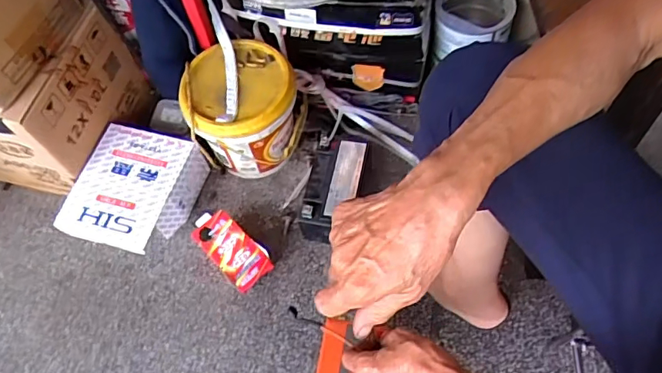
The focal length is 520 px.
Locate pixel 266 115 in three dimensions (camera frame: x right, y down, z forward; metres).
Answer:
(-0.093, -0.103, 0.749)

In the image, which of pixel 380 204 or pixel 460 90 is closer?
pixel 380 204

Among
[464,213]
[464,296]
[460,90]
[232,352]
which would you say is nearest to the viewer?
[464,213]

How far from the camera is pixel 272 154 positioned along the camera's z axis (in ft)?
2.812

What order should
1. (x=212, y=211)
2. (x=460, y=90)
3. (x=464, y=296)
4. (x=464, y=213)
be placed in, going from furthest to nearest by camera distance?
(x=212, y=211)
(x=464, y=296)
(x=460, y=90)
(x=464, y=213)

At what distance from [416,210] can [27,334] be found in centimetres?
71.5

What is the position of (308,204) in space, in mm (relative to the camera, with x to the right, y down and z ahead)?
(-34, 27, 765)

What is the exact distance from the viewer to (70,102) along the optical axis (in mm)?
758

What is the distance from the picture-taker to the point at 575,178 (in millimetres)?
429

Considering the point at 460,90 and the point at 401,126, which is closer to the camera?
the point at 460,90

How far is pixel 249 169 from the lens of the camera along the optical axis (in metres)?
0.881

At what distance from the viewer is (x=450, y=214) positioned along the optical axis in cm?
34.0

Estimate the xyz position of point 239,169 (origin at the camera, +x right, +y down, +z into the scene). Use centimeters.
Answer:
(-15.7, -3.0, 88.5)

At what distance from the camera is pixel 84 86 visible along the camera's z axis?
0.779 metres

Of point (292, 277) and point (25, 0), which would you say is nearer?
point (25, 0)

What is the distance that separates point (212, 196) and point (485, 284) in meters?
0.486

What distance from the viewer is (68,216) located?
781mm

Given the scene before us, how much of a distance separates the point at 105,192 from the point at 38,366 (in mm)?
273

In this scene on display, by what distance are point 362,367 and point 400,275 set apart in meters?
0.200

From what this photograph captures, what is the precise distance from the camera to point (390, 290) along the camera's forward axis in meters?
0.356

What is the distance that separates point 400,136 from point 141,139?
0.430m

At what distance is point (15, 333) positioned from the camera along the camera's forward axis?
2.598 ft

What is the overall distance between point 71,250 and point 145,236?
172 millimetres
